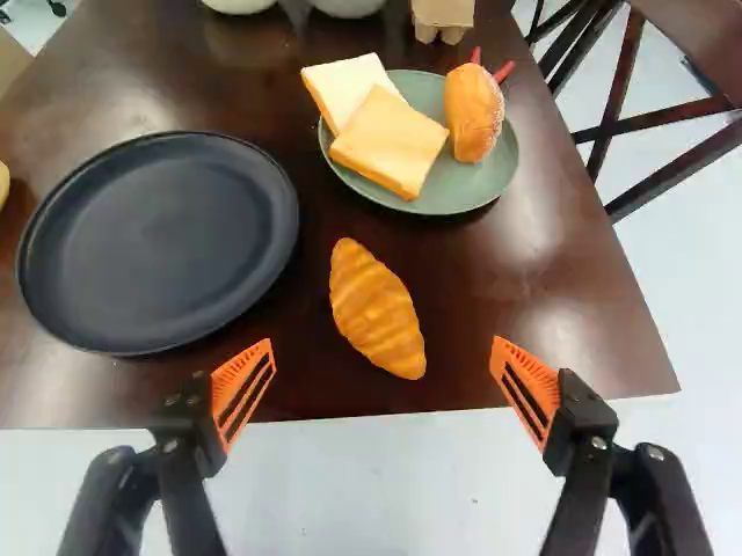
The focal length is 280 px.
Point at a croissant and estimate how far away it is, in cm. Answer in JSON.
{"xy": [377, 312], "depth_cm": 22.0}
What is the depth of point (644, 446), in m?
0.104
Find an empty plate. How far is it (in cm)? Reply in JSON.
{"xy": [160, 241], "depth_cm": 26.7}
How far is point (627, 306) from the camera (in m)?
0.296
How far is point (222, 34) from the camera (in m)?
0.420
